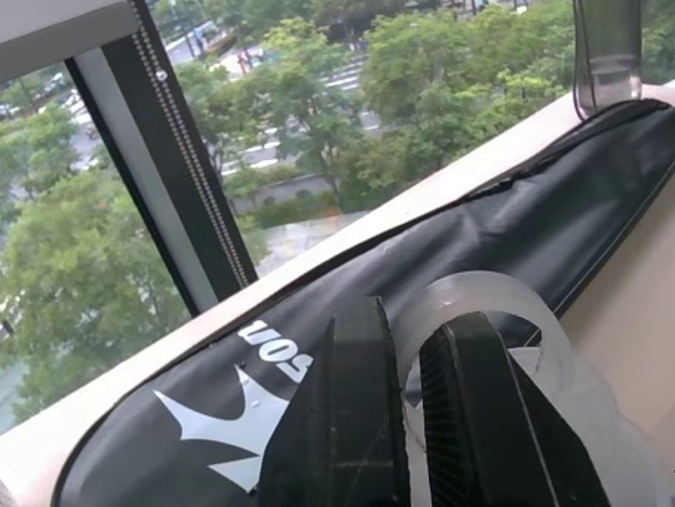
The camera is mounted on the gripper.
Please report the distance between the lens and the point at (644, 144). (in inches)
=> 21 inches
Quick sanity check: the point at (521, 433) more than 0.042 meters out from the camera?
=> Yes
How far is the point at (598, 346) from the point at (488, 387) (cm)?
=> 34 centimeters
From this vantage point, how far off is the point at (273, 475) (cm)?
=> 7 centimeters
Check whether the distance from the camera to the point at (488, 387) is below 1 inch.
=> No
